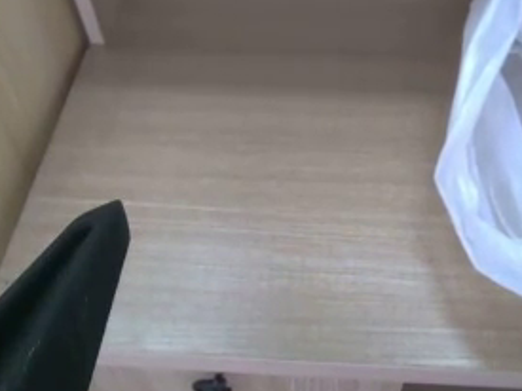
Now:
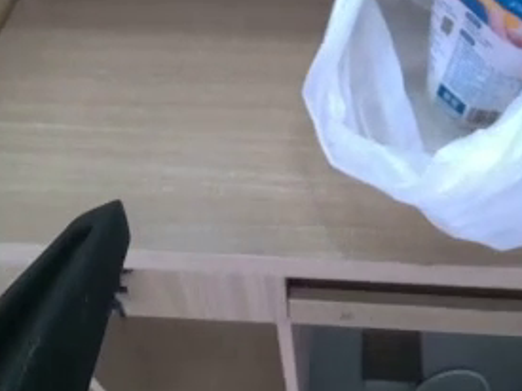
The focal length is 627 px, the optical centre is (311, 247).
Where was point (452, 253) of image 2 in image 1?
out of view
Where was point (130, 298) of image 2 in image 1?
out of view
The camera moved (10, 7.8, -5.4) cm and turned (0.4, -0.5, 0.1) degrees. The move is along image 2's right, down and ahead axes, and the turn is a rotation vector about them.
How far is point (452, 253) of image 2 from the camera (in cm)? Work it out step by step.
In image 1: out of view, so can't triangulate
Estimated depth ≈ 49.0 cm
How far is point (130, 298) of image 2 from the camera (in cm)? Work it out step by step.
In image 1: out of view, so can't triangulate
Estimated depth ≈ 58.9 cm
